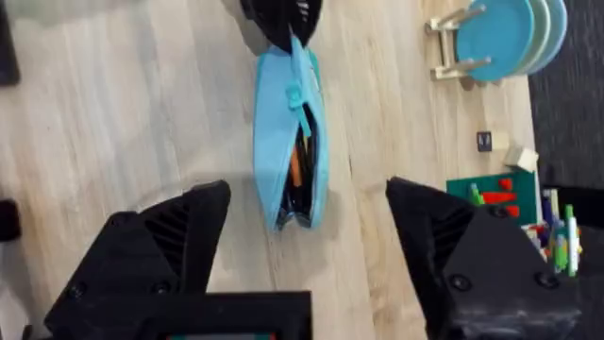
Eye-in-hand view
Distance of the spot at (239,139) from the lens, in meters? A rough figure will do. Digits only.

0.45

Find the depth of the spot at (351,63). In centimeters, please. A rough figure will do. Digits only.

48

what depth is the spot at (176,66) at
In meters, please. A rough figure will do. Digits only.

0.43

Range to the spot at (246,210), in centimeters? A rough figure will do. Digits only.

46

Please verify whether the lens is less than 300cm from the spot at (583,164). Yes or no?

yes

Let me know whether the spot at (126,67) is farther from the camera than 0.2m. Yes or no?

yes

